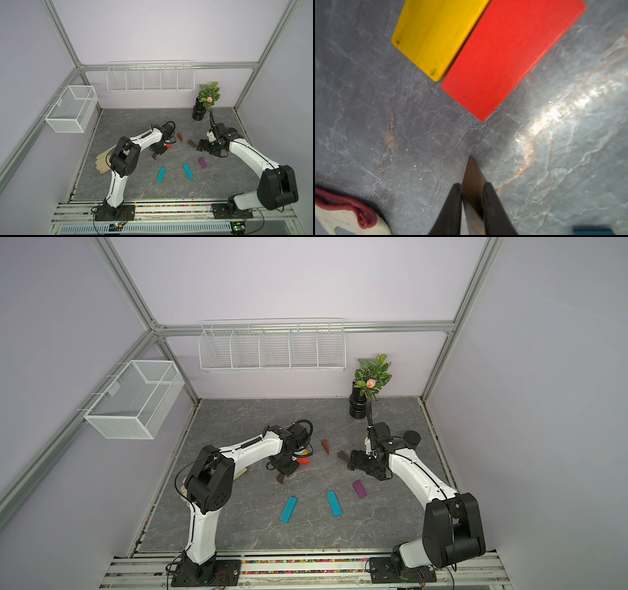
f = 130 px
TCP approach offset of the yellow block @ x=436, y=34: 0.006 m
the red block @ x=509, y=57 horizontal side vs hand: Right
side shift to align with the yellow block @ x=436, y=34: Left by 0.015 m
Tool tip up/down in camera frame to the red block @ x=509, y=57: Up
